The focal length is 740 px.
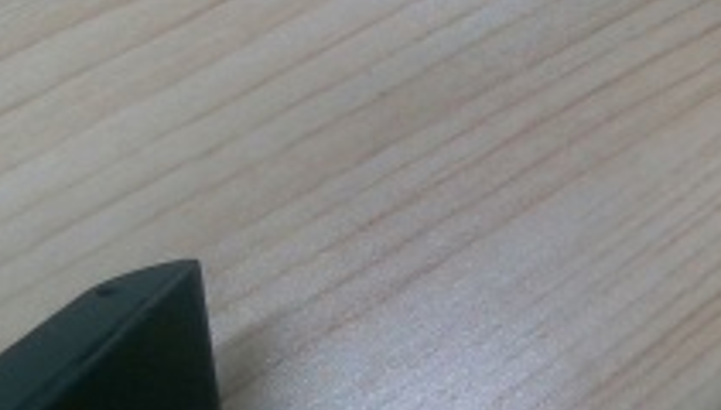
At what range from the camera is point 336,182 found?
4.51 inches

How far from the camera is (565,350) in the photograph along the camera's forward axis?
9.7 cm

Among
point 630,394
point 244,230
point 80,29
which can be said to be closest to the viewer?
point 630,394

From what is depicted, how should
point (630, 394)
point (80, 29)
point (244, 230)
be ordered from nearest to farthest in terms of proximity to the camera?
point (630, 394), point (244, 230), point (80, 29)

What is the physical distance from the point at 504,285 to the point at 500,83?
3.5 cm

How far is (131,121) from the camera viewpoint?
0.125 metres

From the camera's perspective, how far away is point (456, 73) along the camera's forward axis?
12.1cm

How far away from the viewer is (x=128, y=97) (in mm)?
128

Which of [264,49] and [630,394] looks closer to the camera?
[630,394]

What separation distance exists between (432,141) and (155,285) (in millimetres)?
51

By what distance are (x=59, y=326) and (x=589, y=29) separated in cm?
9.2

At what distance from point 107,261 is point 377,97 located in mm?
47

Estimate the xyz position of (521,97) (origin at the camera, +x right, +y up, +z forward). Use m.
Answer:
(0.026, 0.017, 0.117)

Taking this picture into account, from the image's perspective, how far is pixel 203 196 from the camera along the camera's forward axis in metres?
0.117

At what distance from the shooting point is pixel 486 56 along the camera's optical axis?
0.400 ft

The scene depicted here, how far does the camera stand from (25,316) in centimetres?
11.1

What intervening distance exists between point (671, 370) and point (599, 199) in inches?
1.08

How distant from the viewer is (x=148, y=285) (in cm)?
8.0

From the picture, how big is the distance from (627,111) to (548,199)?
2.1 cm

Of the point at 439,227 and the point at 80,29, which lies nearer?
the point at 439,227

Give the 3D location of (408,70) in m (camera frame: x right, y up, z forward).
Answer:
(0.008, 0.022, 0.123)

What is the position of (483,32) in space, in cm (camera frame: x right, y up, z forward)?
(2.1, 2.9, 12.4)

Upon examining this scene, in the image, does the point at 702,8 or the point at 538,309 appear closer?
the point at 538,309
